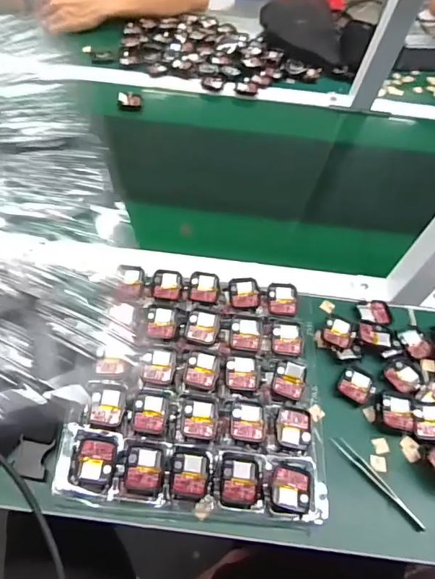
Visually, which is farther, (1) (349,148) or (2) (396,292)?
(1) (349,148)

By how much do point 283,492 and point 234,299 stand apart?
226 mm

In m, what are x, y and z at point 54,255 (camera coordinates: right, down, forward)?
(-0.197, -0.040, 0.498)

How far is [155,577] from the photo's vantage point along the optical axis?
97.7 centimetres

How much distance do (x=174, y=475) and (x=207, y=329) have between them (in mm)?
168

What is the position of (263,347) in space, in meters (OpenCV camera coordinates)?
(0.052, 0.070, 0.515)

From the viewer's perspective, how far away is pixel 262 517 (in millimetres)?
419

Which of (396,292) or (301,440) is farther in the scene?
(396,292)

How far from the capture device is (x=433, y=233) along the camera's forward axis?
53.0 cm

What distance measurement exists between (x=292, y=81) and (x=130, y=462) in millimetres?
791

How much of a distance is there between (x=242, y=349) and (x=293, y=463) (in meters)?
0.132

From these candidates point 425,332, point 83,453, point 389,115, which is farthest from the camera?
point 389,115

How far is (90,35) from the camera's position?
902 millimetres

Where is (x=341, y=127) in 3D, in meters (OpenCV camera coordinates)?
(0.239, -0.318, 0.901)

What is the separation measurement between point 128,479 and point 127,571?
39.7 centimetres

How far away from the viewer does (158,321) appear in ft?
1.656

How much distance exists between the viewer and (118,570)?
66.5 centimetres

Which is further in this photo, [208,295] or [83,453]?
[208,295]

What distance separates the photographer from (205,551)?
101.0 cm

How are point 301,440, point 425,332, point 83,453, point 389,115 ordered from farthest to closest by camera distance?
point 389,115 > point 425,332 > point 301,440 > point 83,453

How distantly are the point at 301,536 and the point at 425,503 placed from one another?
0.142m

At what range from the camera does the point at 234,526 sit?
0.417 metres

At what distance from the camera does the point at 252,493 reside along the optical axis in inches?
16.45
